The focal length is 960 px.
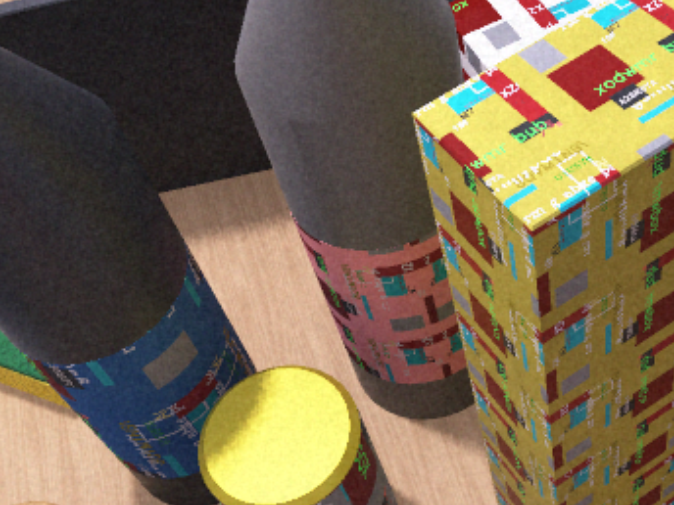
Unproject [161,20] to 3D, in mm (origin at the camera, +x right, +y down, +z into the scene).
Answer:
(-91, -120, 510)

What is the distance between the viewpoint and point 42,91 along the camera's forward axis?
35.2 centimetres

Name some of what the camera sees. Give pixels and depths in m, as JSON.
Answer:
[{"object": "can", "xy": [300, 478], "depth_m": 0.404}, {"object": "bottle", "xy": [53, 233], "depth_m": 0.353}]

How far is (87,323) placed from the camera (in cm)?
39.0

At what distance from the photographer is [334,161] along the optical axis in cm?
37.0

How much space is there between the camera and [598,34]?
27.3 cm

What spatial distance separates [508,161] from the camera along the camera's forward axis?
0.251 metres

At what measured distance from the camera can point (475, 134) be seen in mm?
259

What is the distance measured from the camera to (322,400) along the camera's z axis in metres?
0.425

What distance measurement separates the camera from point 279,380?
436 mm
